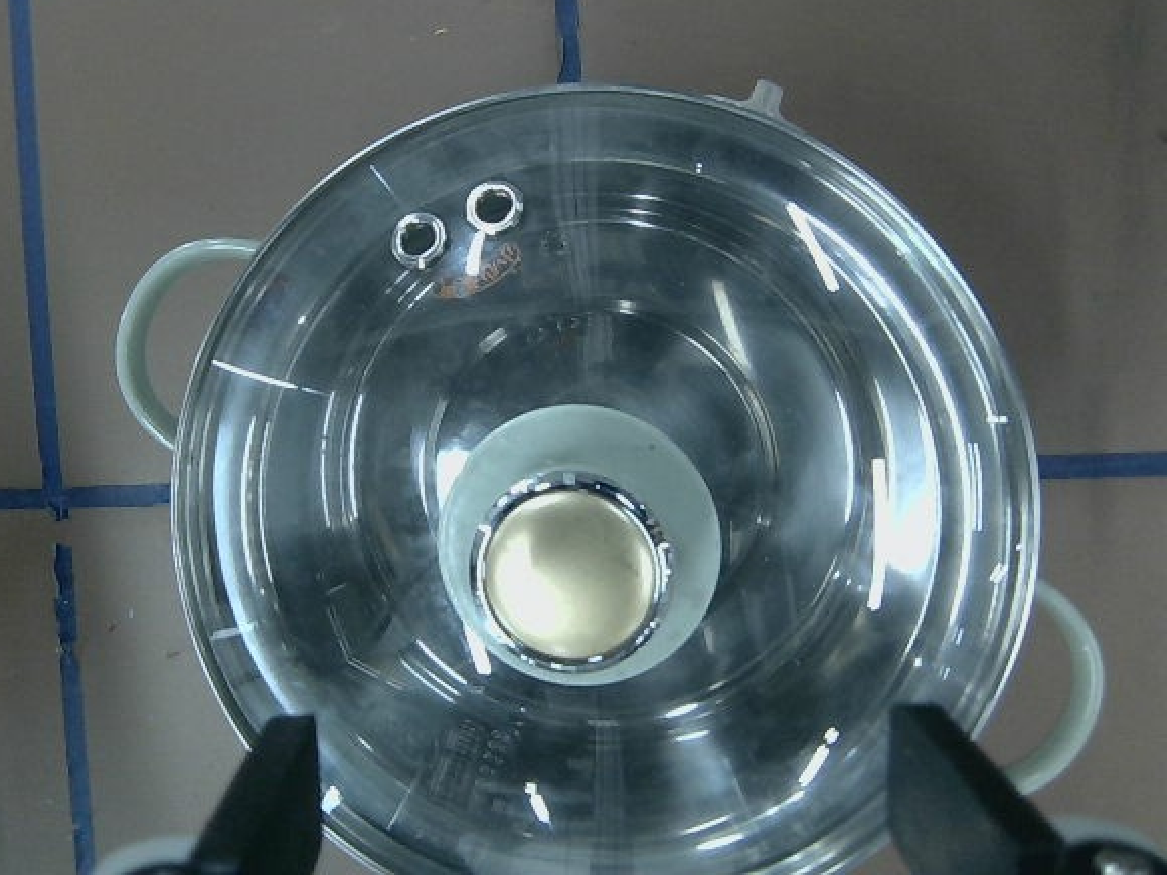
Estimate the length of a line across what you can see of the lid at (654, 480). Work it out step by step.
Actual span ≈ 24.0 cm
Edge pixels: (176, 480), (1035, 480)
Apparent span = 1035 − 176 = 859 px
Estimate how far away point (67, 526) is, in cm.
42.3
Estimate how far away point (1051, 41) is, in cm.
36.6
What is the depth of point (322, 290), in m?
0.28
